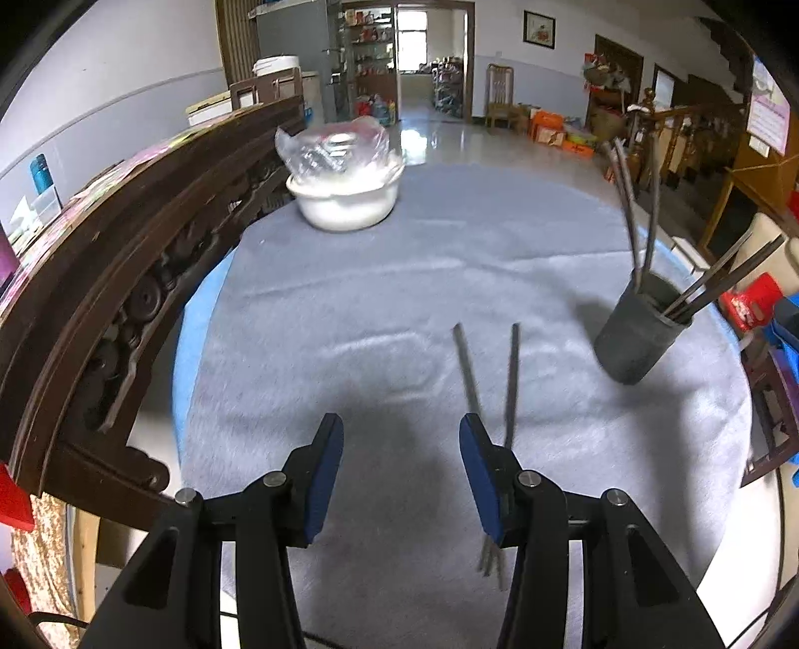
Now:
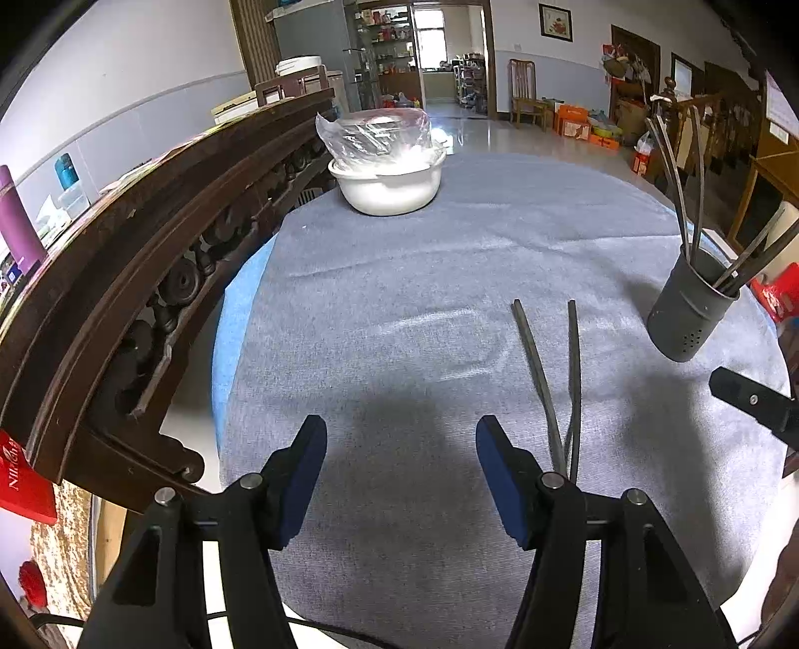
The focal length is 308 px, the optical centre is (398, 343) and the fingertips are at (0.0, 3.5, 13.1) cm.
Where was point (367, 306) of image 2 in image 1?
[315, 328]
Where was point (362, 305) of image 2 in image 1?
[310, 327]
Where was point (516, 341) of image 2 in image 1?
[455, 366]
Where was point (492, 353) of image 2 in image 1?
[430, 377]
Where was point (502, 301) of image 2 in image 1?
[445, 324]
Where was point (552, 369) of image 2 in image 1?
[489, 394]
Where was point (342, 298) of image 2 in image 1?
[292, 319]
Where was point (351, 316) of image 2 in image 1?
[300, 338]
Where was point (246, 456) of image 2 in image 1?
[203, 472]
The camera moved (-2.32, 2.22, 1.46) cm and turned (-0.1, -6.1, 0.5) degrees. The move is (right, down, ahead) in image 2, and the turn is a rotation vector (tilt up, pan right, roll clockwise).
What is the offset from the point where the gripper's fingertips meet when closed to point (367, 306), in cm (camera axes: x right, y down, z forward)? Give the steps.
Match in image 1: (315, 328)
Lens distortion: small
With the camera's turn undone = (315, 328) rotated by (0.1, 6.1, -0.5) degrees = (349, 328)
Shift in y = 328 - 306 = 22 px
Pixels from centre = 328 - 343 = -15 px
Depth = (focal length * move down - pixels from centre * move ahead) / shift = (308 * 2.22 - (-15) * 1.46) / 22 = (683.76 - (-21.9)) / 22 = 705.66 / 22 = 32.1 cm
Right of the camera = (x - centre x) * depth / focal length = (367 - 398) * 32.1 / 308 = -3.2 cm
Down from the camera = (y - centre y) * depth / focal length = (306 - 343) * 32.1 / 308 = -3.9 cm
From the fingertips = (right, down, depth) - fingertips = (-3.2, -3.9, 32.1) - (0.0, 3.5, 13.1) = (-3.2, -7.4, 19.0) cm
Between the fingers? no
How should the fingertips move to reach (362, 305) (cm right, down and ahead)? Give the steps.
Match in image 1: (310, 327)
Lens distortion: small
With the camera's turn undone = (310, 327) rotated by (0.1, 6.1, -0.5) degrees = (344, 327)
Shift in y = 327 - 305 = 22 px
Pixels from centre = 327 - 343 = -16 px
Depth = (focal length * move down - pixels from centre * move ahead) / shift = (308 * 2.22 - (-16) * 1.46) / 22 = (683.76 - (-23.36)) / 22 = 707.12 / 22 = 32.1 cm
Right of the camera = (x - centre x) * depth / focal length = (362 - 398) * 32.1 / 308 = -3.8 cm
Down from the camera = (y - centre y) * depth / focal length = (305 - 343) * 32.1 / 308 = -4.0 cm
From the fingertips = (right, down, depth) - fingertips = (-3.8, -4.0, 32.1) - (0.0, 3.5, 13.1) = (-3.8, -7.5, 19.0) cm
Between the fingers? no
